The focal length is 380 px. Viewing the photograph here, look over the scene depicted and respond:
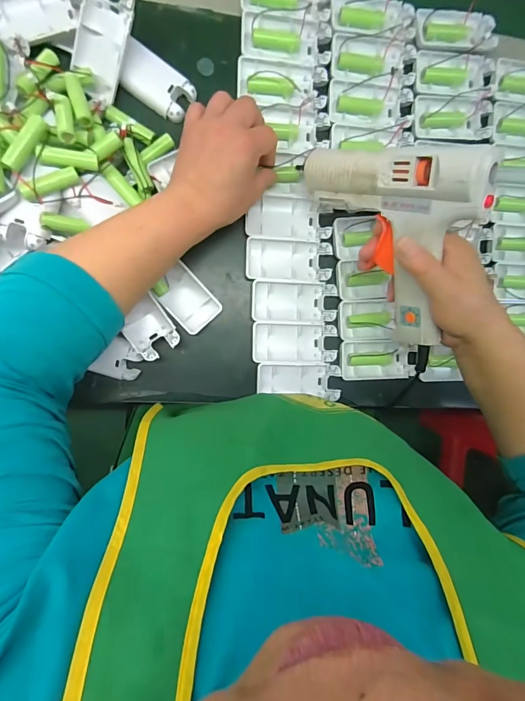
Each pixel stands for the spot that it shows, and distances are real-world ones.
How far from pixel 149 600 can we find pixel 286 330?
0.290m

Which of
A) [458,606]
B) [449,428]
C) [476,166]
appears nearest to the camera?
[458,606]

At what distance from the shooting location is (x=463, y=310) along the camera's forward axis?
0.305 meters

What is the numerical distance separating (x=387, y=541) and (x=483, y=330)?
182 millimetres

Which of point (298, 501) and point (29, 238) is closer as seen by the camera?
point (298, 501)

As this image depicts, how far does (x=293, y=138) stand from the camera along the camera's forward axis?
16.01 inches

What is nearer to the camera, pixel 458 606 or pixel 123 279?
pixel 458 606

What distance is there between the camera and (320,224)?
16.56 inches

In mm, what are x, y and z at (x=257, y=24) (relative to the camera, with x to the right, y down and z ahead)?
(-5, -336, 393)

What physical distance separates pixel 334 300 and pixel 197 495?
0.873 ft

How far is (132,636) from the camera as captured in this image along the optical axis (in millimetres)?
185

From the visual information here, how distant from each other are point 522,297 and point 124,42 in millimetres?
505

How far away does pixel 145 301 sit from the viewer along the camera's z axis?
0.384m

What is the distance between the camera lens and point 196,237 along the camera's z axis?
34.4 centimetres

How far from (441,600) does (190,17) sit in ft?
1.818

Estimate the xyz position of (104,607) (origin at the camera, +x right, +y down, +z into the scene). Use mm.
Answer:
(-80, 131, 193)

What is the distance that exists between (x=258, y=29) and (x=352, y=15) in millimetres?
107

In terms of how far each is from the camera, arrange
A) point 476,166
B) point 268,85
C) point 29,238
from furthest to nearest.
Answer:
point 268,85, point 29,238, point 476,166

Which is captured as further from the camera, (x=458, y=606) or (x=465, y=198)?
(x=465, y=198)

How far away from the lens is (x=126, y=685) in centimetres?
17.1

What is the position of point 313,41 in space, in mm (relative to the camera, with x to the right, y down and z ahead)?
(55, -331, 407)

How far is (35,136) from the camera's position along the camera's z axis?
12.86 inches

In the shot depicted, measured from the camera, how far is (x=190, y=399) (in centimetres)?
42.2
